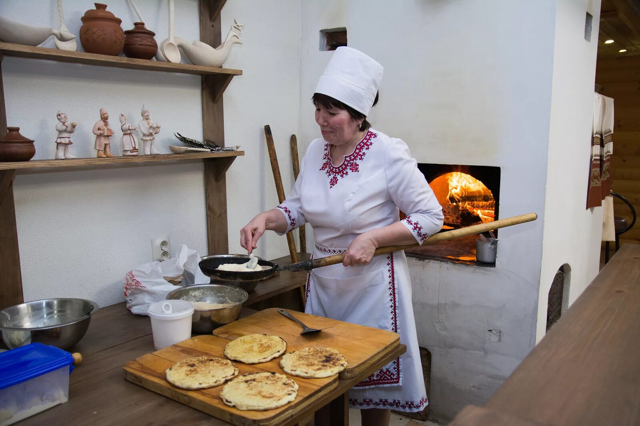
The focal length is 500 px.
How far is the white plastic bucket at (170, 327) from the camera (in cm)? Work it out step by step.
Edge pixels: (163, 300), (163, 348)
Real size: about 16.0 cm
Size in the image = 348 - 300 = 48 px
Distance from the camera = focal length * real size / size in the image = 500 * 16.0 / 48 = 166.7 cm
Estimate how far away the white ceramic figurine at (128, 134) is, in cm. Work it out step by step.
Edge pixels: (123, 114), (125, 155)
Real size: about 17.5 cm
Size in the image = sqrt((125 - 123)^2 + (155 - 114)^2) = 41 px
Distance from the camera = focal length * real size / size in the image = 500 * 17.5 / 41 = 213.4 cm
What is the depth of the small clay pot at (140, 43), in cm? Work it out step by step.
Edge pixels: (140, 21), (140, 59)
Real size: about 15.7 cm
Size in the image = 59 - 21 = 38 px
Distance from the camera = focal length * real size / size in the image = 500 * 15.7 / 38 = 206.6 cm
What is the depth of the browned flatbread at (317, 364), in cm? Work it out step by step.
Edge pixels: (279, 362), (347, 363)
Real size: about 19.8 cm
Size in the image = sqrt((347 - 279)^2 + (363 - 362)^2) = 68 px
Distance from the camera = focal length * real size / size in the image = 500 * 19.8 / 68 = 145.6 cm
